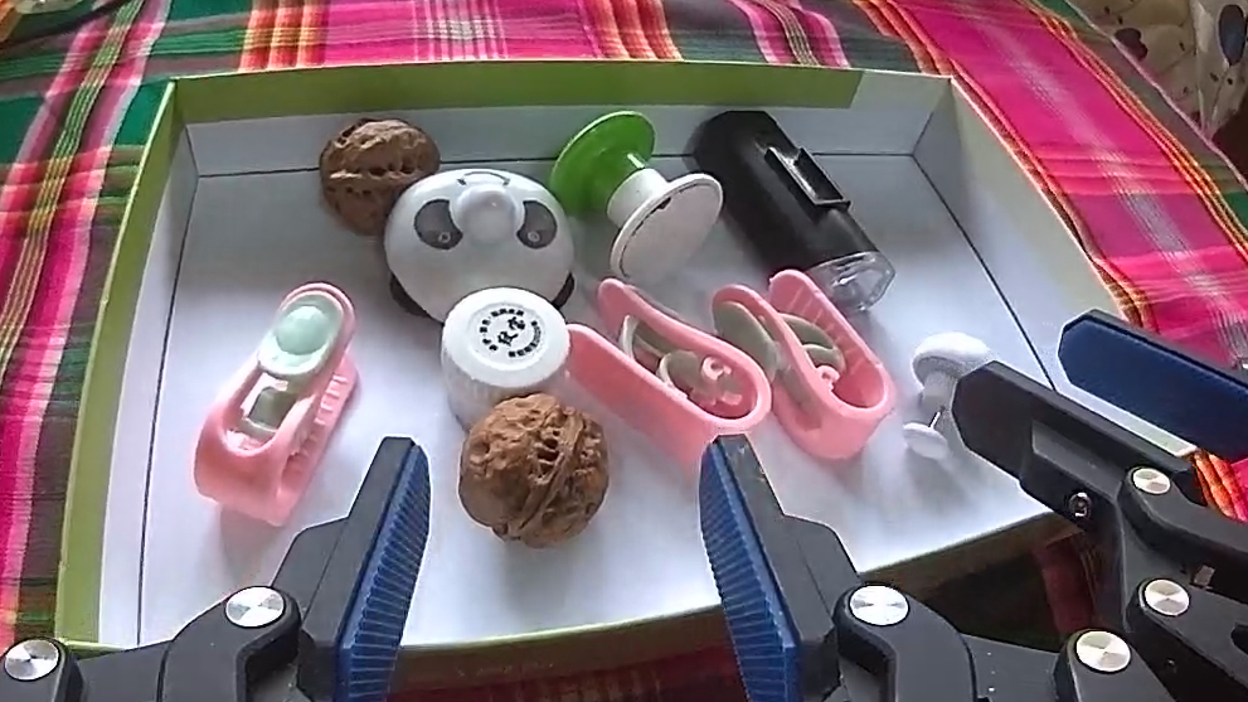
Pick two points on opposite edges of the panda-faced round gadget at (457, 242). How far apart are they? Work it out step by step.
Real size ≈ 4.4 cm
Endpoints: (385, 253), (569, 226)
Size in pixels = √((569 - 385)² + (253 - 226)²) = 186 px
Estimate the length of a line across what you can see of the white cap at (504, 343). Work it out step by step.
Real size ≈ 2.8 cm
Endpoints: (442, 373), (562, 316)
Size in pixels = √((562 - 442)² + (373 - 316)²) = 133 px
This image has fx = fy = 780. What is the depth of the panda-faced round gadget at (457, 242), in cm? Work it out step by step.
Depth = focal length × real size / size in pixels = 780 × 4.4 / 186 = 18.5 cm
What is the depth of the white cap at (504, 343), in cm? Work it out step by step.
Depth = focal length × real size / size in pixels = 780 × 2.8 / 133 = 16.4 cm
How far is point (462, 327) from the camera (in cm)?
16.0
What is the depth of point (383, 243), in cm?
19.6
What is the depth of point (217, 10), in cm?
26.7
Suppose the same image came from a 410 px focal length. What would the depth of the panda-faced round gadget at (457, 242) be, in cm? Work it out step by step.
Depth = focal length × real size / size in pixels = 410 × 4.4 / 186 = 9.7 cm
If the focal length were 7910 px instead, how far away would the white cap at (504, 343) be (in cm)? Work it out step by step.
Depth = focal length × real size / size in pixels = 7910 × 2.8 / 133 = 166.5 cm
